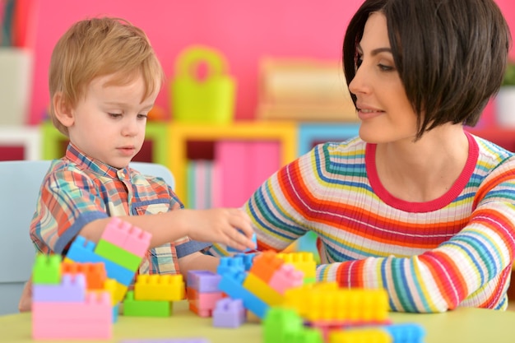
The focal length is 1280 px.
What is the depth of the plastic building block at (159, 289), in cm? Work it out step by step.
Edges: (134, 288), (184, 289)
Physical size: about 5.8 cm
Size in pixels = sqrt((184 - 134)^2 + (289 - 288)^2) = 50 px
Depth = focal length * physical size / size in pixels = 1280 * 5.8 / 50 = 148.5 cm
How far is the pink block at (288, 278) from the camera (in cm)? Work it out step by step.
Edges: (295, 267), (277, 292)
Physical size: about 3.3 cm
Size in pixels = sqrt((295 - 277)^2 + (292 - 267)^2) = 31 px
Depth = focal length * physical size / size in pixels = 1280 * 3.3 / 31 = 136.3 cm
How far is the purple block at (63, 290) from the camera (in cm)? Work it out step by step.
Edges: (33, 287), (85, 287)
Physical size: about 5.5 cm
Size in pixels = 85 - 33 = 52 px
Depth = focal length * physical size / size in pixels = 1280 * 5.5 / 52 = 135.4 cm
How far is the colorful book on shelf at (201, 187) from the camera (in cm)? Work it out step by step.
Edges: (203, 160), (203, 209)
Physical size: about 12.4 cm
Size in pixels = 209 - 160 = 49 px
Depth = focal length * physical size / size in pixels = 1280 * 12.4 / 49 = 323.9 cm
